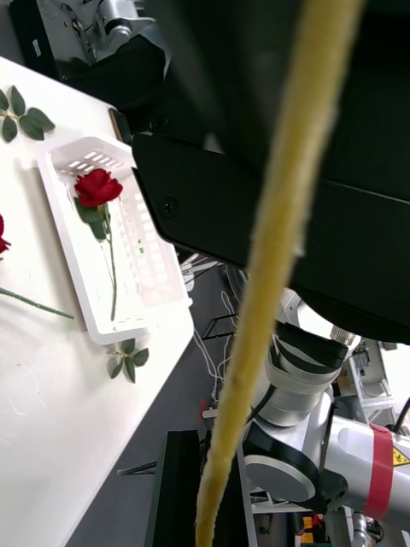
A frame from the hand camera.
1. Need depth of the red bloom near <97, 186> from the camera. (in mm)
634 mm
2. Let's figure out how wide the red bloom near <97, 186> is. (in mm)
79 mm
